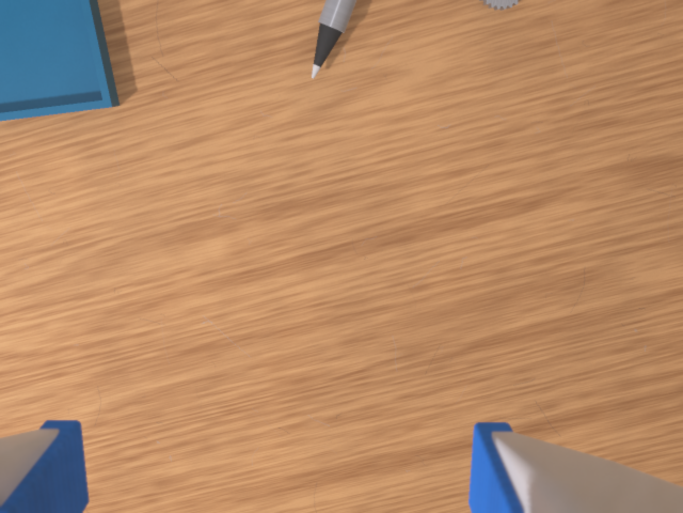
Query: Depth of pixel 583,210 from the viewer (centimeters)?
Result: 35 cm
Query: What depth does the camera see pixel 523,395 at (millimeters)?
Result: 381 mm
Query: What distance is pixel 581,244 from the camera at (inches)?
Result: 14 in
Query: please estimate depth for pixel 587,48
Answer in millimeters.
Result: 325 mm
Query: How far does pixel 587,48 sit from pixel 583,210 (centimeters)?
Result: 8 cm
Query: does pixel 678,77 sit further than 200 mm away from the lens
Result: yes
